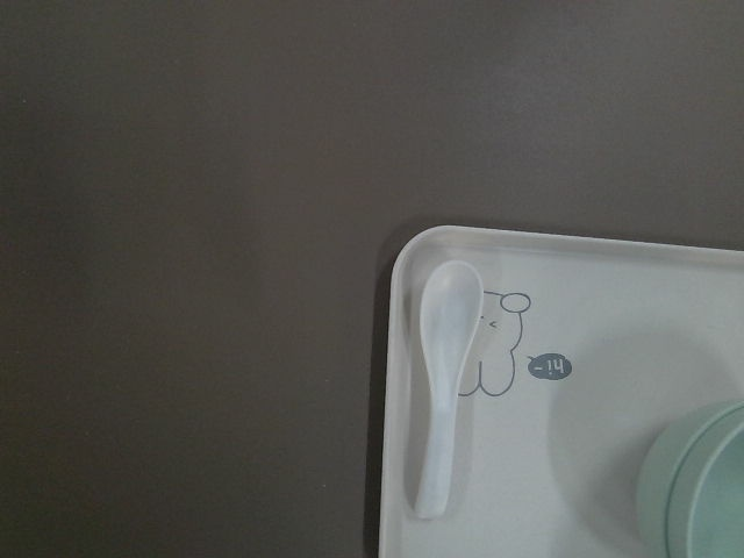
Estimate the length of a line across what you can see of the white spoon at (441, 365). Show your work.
Actual size ≈ 14.5 cm
Edge pixels: (416, 514), (459, 261)
Apparent size = √((459 - 416)² + (514 - 261)²) = 257 px
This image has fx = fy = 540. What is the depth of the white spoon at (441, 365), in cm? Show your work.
Distance = focal length × actual size / apparent size = 540 × 14.5 / 257 = 30.5 cm
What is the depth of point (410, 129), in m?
0.325
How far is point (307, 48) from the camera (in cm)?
31.7
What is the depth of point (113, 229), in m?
0.294
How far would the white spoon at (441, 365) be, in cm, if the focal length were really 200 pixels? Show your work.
Distance = focal length × actual size / apparent size = 200 × 14.5 / 257 = 11.3 cm
